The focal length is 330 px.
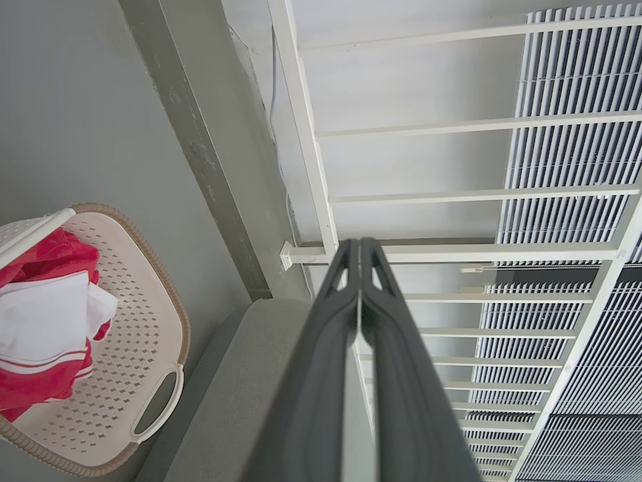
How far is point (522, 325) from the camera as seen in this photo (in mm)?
1112

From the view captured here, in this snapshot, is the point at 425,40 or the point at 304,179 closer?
the point at 425,40

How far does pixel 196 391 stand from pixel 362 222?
2.495 feet

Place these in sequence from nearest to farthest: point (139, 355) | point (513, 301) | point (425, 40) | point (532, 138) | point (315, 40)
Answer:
point (139, 355)
point (425, 40)
point (532, 138)
point (315, 40)
point (513, 301)

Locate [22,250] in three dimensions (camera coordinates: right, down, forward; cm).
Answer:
(-25.9, 0.8, 29.1)

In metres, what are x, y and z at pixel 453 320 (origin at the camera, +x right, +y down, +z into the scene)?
(0.516, 0.309, 1.237)

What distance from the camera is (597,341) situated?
3.637 ft

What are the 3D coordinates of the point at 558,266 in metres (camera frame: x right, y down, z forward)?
(0.748, 0.083, 0.965)

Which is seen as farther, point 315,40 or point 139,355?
point 315,40

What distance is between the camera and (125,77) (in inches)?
22.67

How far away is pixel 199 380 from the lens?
0.651 m

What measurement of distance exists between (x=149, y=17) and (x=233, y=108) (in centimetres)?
25.2

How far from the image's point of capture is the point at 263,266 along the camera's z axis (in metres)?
0.926

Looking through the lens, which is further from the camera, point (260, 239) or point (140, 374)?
point (260, 239)

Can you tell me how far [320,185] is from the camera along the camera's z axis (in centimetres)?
86.2

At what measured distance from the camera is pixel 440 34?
0.587 m

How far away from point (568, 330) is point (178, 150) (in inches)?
50.95

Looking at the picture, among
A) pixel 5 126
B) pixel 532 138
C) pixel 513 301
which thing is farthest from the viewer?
pixel 513 301

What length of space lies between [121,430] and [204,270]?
41.0 centimetres

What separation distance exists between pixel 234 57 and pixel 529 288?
44.21 inches

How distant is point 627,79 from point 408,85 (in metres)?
0.510

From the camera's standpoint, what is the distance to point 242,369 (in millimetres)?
636

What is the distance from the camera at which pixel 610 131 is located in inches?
26.74
